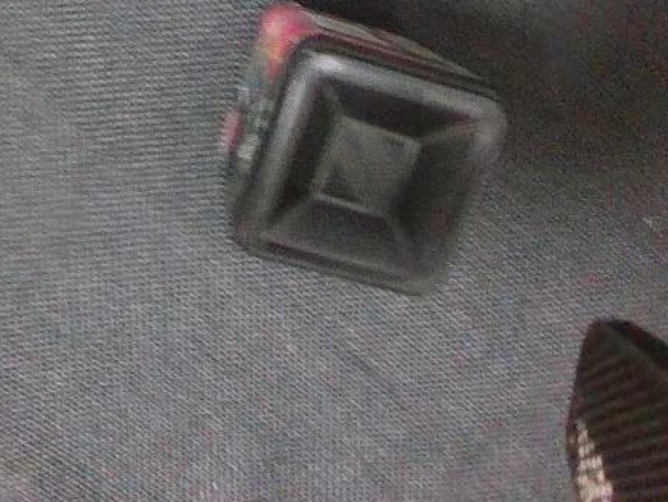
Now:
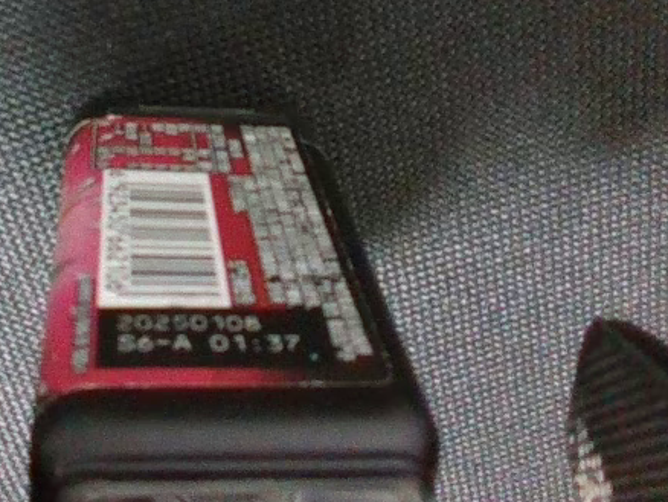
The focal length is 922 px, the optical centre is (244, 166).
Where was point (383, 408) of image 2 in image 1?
[482, 85]
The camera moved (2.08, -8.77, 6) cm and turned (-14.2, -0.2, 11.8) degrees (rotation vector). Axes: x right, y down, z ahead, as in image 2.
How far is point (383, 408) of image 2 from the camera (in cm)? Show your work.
Match in image 1: (482, 85)
Lens distortion: small
Corrected for the turn = (482, 85) rotated by (14.2, 0.2, -11.8) degrees = (453, -206)
Shift in y = -206 − 408 = -614 px
Pixels from centre = -206 − 166 = -372 px
Depth = (focal length × move down − pixels from centre × move ahead) ÷ shift = (922 × (-8.77) − (-372) × 6) ÷ (-614) = (-8085.94 − (-2232)) ÷ (-614) = -5853.94 ÷ (-614) = 9.5 cm
